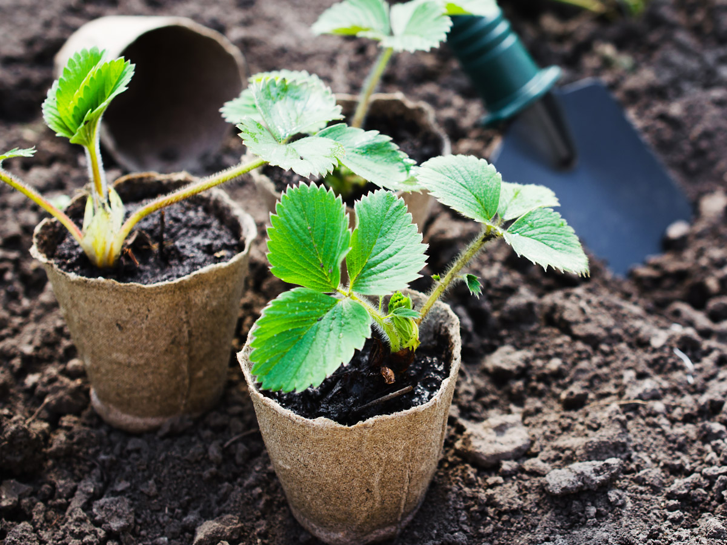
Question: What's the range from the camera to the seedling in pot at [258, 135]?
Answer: about 304mm

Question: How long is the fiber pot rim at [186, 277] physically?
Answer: about 81mm

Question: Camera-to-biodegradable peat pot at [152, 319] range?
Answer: about 333mm

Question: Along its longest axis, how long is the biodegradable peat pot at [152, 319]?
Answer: about 91mm

